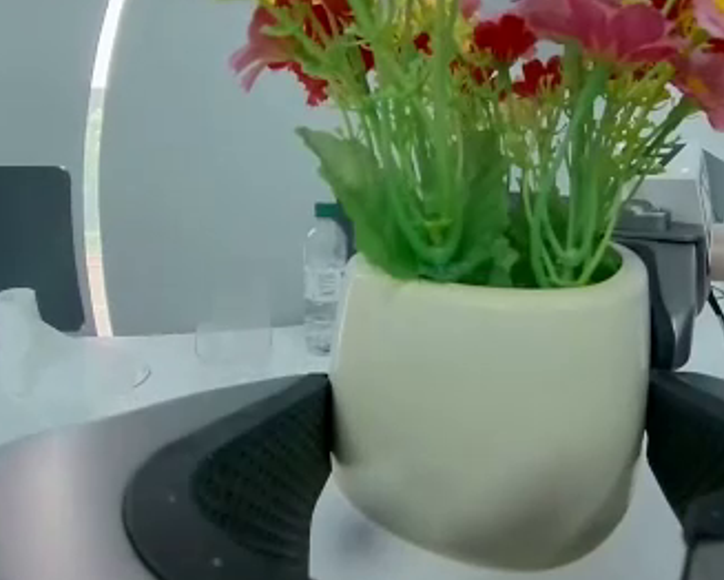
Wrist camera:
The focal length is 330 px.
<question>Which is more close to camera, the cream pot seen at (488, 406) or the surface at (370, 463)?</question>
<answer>The cream pot seen at (488, 406).</answer>
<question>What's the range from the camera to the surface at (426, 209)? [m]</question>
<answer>0.082 m.</answer>
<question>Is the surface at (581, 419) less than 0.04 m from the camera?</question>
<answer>No.</answer>
